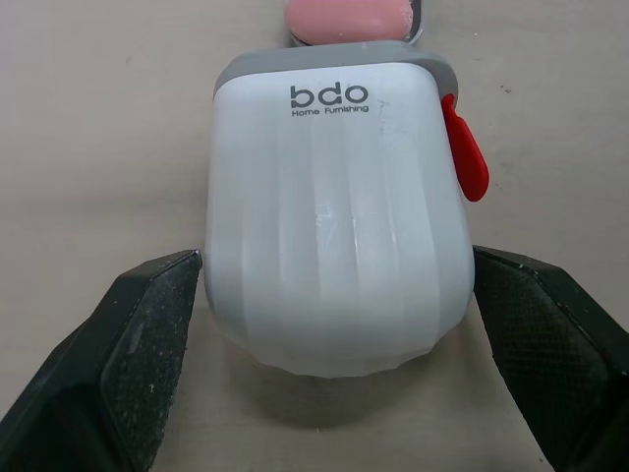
From the image, the width of the white case lid is estimated at 5.7 cm.
